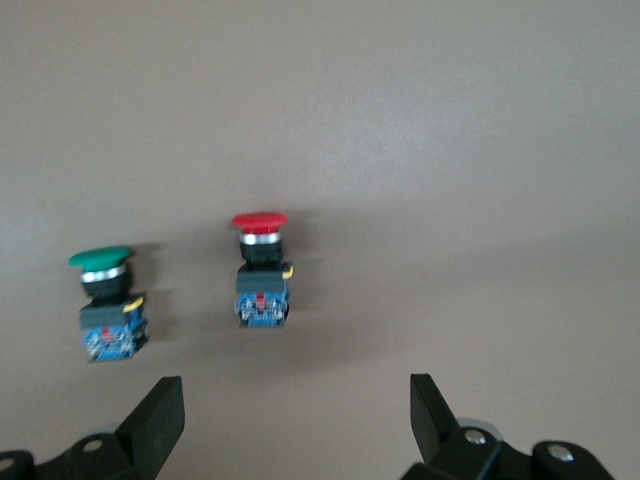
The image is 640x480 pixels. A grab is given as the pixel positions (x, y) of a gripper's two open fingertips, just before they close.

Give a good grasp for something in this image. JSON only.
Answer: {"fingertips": [[226, 267], [306, 265]]}

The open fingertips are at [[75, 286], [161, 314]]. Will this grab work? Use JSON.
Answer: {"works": true}

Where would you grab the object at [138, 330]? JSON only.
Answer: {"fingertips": [[78, 303], [156, 298]]}

